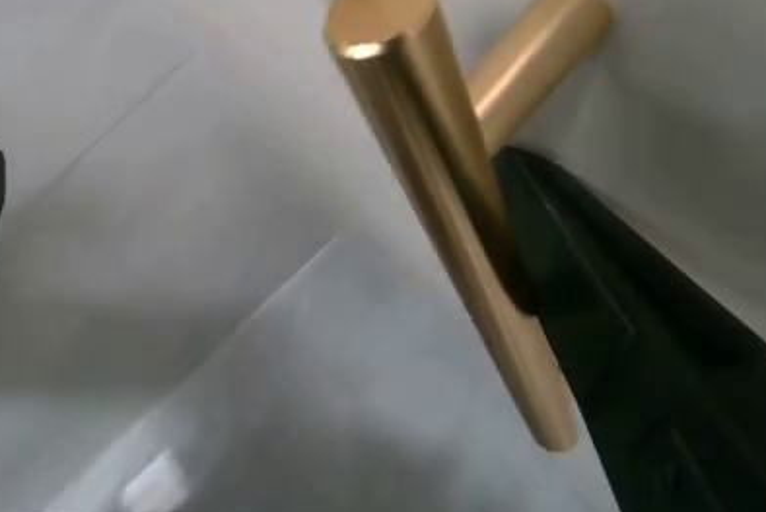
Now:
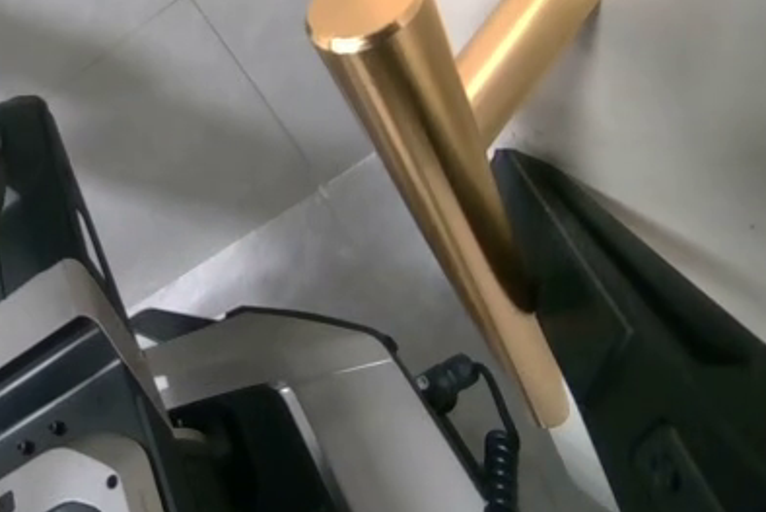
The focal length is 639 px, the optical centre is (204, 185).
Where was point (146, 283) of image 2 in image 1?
[52, 481]
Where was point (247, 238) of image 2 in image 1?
[152, 413]
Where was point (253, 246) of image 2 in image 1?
[159, 422]
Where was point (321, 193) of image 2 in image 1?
[219, 353]
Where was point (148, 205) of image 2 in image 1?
[37, 404]
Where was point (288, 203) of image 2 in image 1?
[188, 368]
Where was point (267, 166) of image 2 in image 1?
[157, 338]
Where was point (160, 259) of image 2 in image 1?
[62, 455]
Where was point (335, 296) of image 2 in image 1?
[249, 469]
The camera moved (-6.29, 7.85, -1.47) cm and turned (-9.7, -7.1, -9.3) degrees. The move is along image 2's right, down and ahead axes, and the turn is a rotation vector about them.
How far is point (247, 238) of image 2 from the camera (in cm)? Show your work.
Match in image 1: (152, 413)
Lens distortion: small
Without the rotation = (152, 413) rotated by (9.7, 7.1, 9.3) degrees = (206, 292)
Shift in y = 292 - 238 = 54 px
Pixels from centre = 292 - 185 = 107 px
Depth = (focal length · move down - pixels from centre · move ahead) / shift = (639 · 7.85 - 107 · (-1.47)) / 54 = (5016.15 - (-157.29)) / 54 = 5173.44 / 54 = 95.8 cm
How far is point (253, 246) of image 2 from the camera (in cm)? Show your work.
Match in image 1: (159, 422)
Lens distortion: small
Without the rotation = (159, 422) rotated by (9.7, 7.1, 9.3) degrees = (211, 301)
Shift in y = 301 - 246 = 55 px
Pixels from centre = 301 - 185 = 116 px
Depth = (focal length · move down - pixels from centre · move ahead) / shift = (639 · 7.85 - 116 · (-1.47)) / 55 = (5016.15 - (-170.52)) / 55 = 5186.67 / 55 = 94.3 cm
